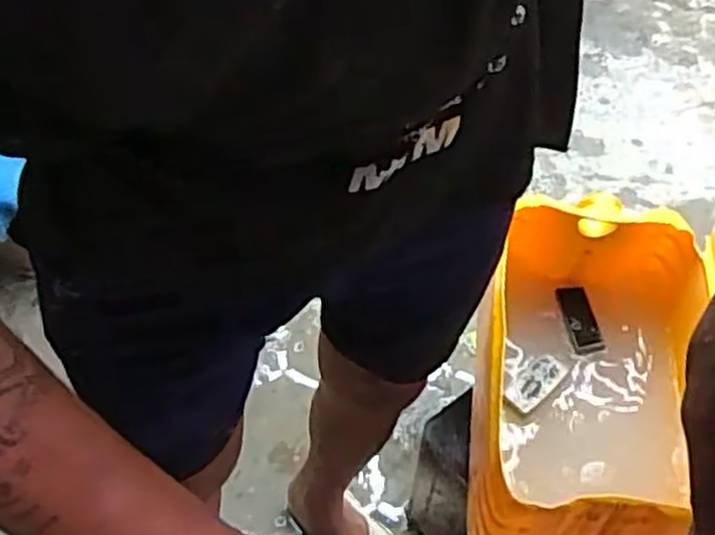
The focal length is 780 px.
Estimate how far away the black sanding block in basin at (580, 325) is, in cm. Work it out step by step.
Opposite edges: (568, 286), (591, 354)
Actual size ≈ 8.9 cm
Size in pixels = √((591 - 568)² + (354 - 286)²) = 72 px
Distance from the camera = focal length · actual size / size in pixels = 780 · 8.9 / 72 = 96.4 cm
